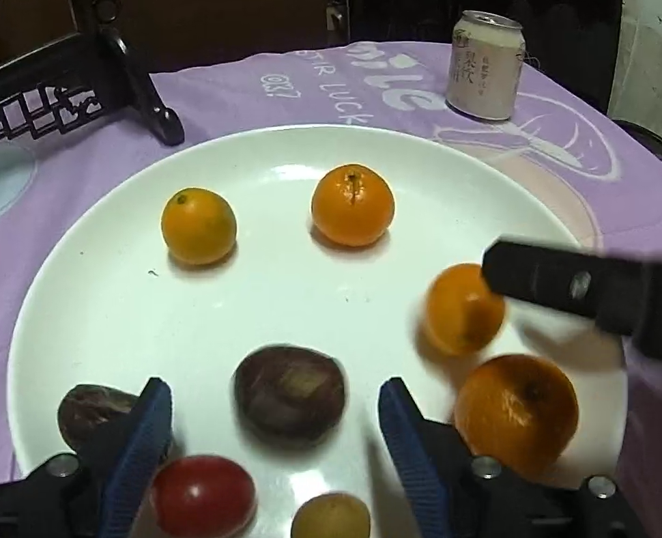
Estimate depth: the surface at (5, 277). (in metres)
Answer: 0.199 m.
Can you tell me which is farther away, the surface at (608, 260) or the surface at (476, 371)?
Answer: The surface at (476, 371).
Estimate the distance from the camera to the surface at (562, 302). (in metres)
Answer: 0.101 m.
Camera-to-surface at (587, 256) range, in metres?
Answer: 0.094 m.
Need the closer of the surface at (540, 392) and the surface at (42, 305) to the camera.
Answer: The surface at (540, 392).
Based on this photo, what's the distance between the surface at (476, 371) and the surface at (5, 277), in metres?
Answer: 0.258 m.
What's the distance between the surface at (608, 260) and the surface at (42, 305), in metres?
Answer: 0.202 m.
